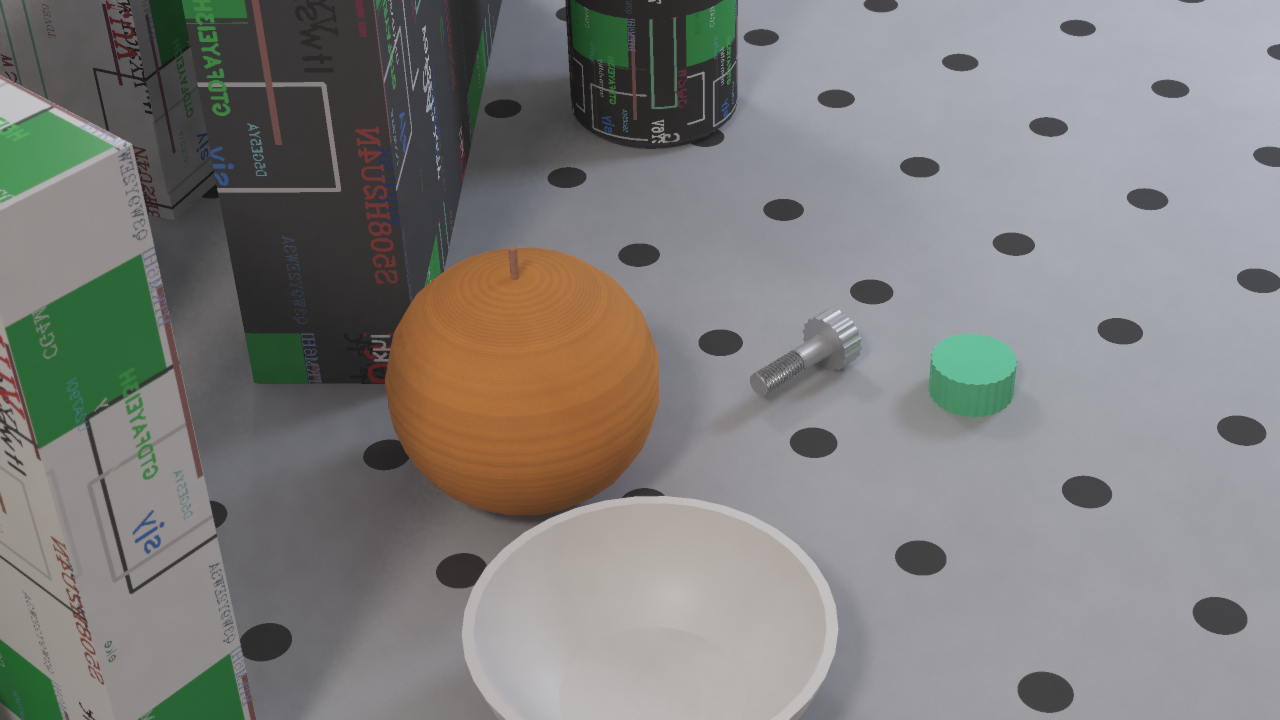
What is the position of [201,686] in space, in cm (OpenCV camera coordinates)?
(-10.7, 7.9, 47.0)

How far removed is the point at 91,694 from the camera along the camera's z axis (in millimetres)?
453

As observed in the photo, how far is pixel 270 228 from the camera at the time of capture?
23.59 inches

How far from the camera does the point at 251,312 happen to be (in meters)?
0.619

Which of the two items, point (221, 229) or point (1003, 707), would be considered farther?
point (221, 229)

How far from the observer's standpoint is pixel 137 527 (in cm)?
43.2

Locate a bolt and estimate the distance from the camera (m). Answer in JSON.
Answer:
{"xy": [819, 347], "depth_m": 0.624}

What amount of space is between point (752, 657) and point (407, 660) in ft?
0.314

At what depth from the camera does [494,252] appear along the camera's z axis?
56.9 centimetres

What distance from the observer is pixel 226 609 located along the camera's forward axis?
0.466 meters

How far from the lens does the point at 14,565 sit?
1.462ft

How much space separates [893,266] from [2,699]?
0.334 meters

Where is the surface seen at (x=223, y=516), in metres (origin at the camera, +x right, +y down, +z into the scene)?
(-0.126, 0.047, 0.586)

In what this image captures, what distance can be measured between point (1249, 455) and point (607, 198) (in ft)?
0.830

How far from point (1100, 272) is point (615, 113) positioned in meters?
0.192

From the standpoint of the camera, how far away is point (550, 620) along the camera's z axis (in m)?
0.531

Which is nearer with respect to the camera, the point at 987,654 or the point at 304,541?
the point at 987,654

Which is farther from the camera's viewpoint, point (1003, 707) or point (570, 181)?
point (570, 181)
